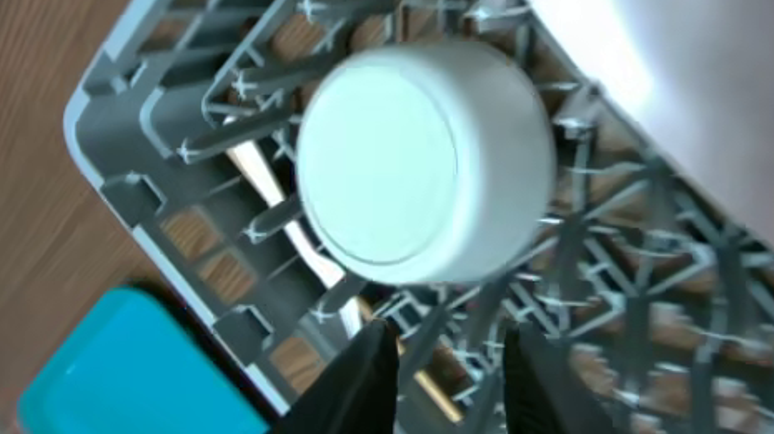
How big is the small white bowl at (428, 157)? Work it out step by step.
Actual size ≈ 12.0 cm
Opposite edges: (296, 166), (554, 159)
Size in the image = √((554 − 296)² + (166 − 159)²) = 258 px
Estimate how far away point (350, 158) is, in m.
0.230
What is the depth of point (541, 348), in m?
0.080
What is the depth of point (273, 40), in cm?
34.5
